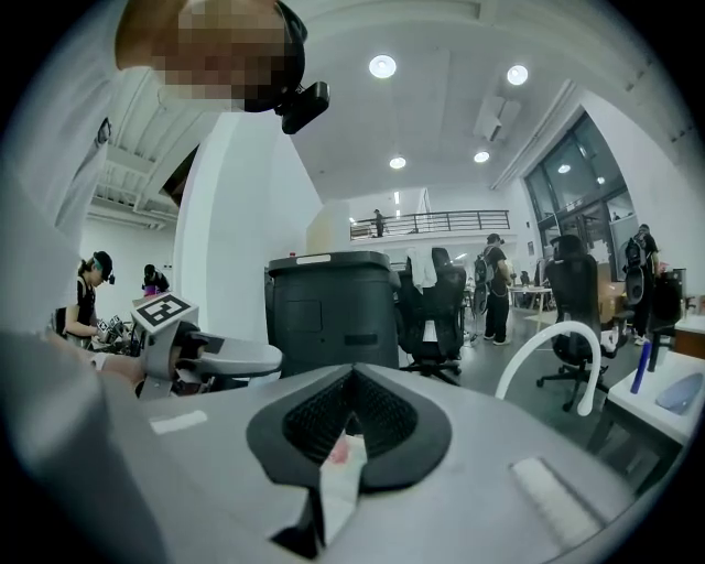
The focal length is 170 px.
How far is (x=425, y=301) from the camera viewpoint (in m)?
1.121

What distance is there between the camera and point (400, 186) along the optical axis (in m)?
5.826

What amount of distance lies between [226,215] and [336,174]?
628.5 cm

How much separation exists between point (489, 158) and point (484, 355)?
6.130 meters

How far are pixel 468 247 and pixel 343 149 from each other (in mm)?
5359

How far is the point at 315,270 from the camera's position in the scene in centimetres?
62.0

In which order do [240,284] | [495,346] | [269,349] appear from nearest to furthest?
[269,349]
[240,284]
[495,346]

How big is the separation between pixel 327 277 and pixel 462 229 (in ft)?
20.491

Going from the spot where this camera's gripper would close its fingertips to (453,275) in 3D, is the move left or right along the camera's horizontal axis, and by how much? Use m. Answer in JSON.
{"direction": "right", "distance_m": 0.693}

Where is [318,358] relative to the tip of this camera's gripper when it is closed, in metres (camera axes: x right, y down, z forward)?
(-0.129, 0.254, 0.501)

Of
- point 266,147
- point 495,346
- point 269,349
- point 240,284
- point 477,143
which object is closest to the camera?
point 269,349

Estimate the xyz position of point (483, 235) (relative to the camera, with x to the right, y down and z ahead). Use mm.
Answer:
(4591, -1595, 4942)

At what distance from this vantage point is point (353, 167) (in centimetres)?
521.1

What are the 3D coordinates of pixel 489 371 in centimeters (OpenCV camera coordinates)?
(136.3, 92.1, 126.8)

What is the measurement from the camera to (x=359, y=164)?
16.570 ft

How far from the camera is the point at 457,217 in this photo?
5234 mm

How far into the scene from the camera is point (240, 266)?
0.505m

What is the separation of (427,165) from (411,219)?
2022 millimetres

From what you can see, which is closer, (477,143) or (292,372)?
(292,372)

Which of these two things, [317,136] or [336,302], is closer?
[336,302]

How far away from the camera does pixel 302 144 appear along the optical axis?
418.9 centimetres

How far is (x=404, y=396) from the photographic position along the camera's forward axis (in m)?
0.066

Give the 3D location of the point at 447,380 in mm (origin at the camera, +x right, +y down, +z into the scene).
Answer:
(771, 826, 1139)

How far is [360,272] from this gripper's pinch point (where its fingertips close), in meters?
0.512

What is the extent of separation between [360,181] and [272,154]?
610.8cm

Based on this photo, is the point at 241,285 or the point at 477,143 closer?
the point at 241,285

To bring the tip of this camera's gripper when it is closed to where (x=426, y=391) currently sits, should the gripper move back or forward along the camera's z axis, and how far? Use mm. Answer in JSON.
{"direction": "back", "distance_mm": 40}
